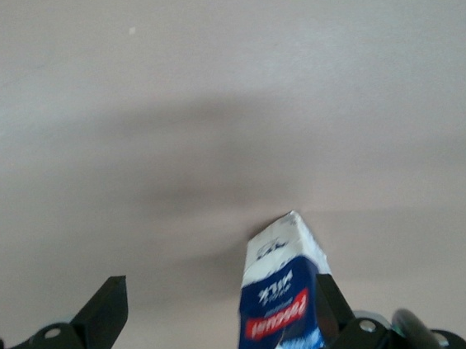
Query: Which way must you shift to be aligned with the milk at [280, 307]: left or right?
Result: right
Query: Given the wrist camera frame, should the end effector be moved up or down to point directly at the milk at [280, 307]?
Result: down
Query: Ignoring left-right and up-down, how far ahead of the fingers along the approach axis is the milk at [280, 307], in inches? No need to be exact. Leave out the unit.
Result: 3
